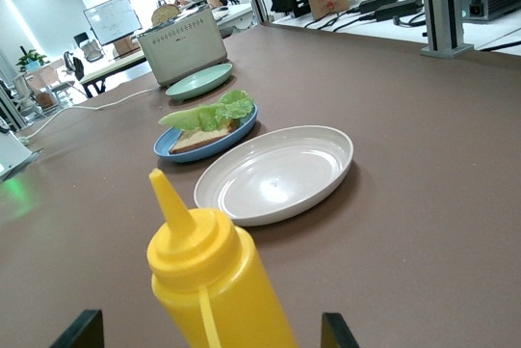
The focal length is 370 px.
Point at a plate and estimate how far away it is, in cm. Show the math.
Position in the image: (273, 177)
Opposite edges: (199, 207), (352, 145)
Size in pixels = sqrt((352 - 199)^2 + (207 - 145)^2) = 165 px
Real size: about 19.0 cm
Distance from the camera = focal length * real size / size in pixels = 370 * 19.0 / 165 = 42.6 cm
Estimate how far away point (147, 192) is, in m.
0.58
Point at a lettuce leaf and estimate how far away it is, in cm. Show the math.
Position in the image: (206, 118)
Opposite edges: (175, 128), (251, 99)
Size in pixels = sqrt((251 - 175)^2 + (128 - 99)^2) = 81 px
Real size: about 14.3 cm
Distance from the camera = focal length * real size / size in pixels = 370 * 14.3 / 81 = 65.3 cm
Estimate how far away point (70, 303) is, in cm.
40.7
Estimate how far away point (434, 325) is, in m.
0.24
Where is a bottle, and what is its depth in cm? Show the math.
Position in the image: (211, 283)
Opposite edges: (173, 317), (266, 276)
Size in pixels = sqrt((266 - 173)^2 + (317 - 276)^2) = 102 px
Real size: about 4.3 cm
Distance from the camera = focal length * real size / size in pixels = 370 * 4.3 / 102 = 15.6 cm
